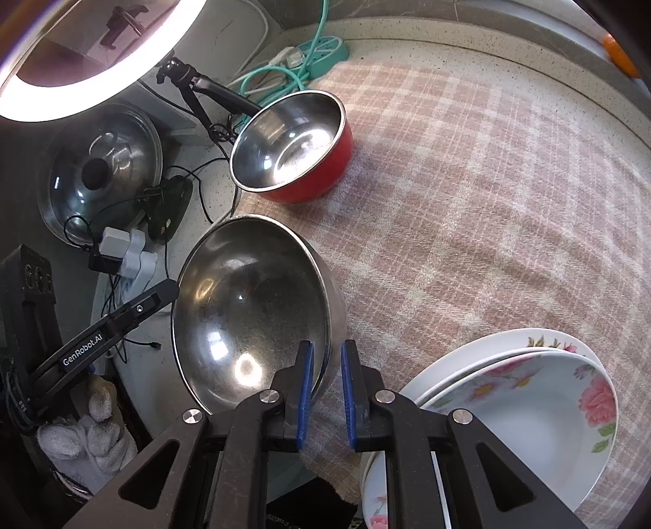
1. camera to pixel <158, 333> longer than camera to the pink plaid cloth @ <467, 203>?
Yes
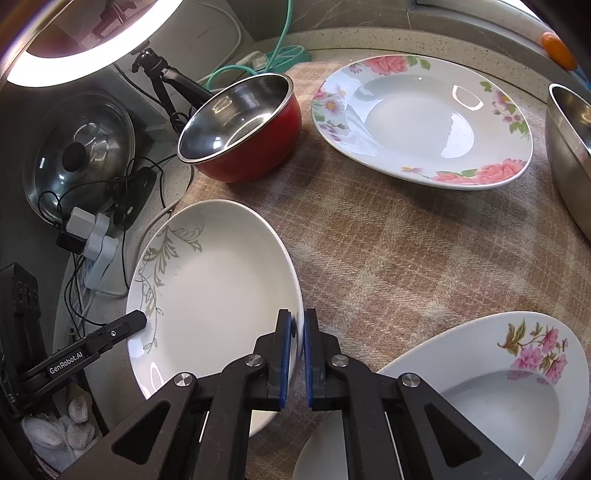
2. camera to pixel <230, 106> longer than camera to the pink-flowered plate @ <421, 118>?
Yes
